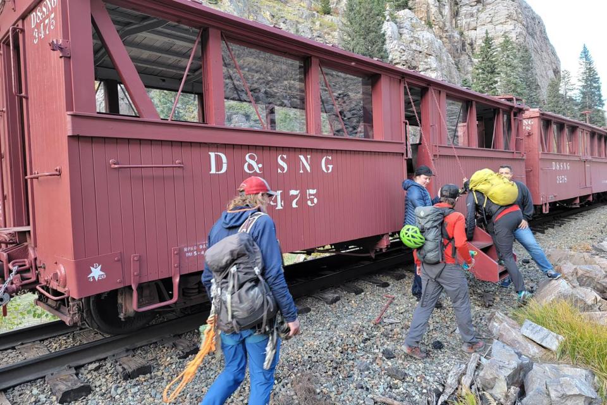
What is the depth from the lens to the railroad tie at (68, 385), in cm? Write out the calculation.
Edge pixels: (56, 399), (89, 384)
True span parallel to the image plane ≈ 30.0 cm
Apparent span = √((89 − 56)² + (399 − 384)²) = 36 px
Focal length ≈ 380 px
Distance = focal length × true span / apparent span = 380 × 30.0 / 36 = 316.7 cm
